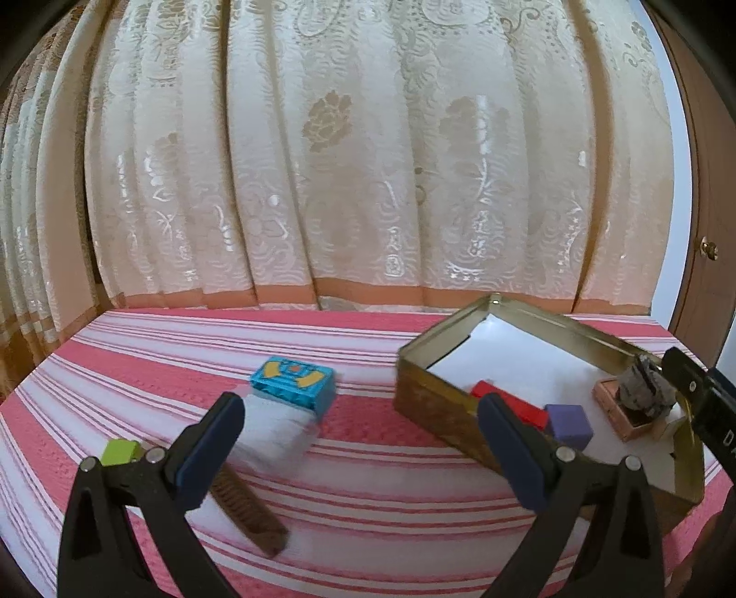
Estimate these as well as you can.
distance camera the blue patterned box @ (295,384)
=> 21 cm from the camera.
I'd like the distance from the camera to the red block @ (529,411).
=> The depth is 16 cm.
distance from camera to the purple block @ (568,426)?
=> 16 cm or so.
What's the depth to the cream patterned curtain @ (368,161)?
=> 30 cm from the camera.
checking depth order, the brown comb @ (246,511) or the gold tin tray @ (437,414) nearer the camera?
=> The brown comb is closer to the camera.
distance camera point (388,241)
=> It's 35 cm away.
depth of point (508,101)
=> Roughly 24 cm from the viewpoint.
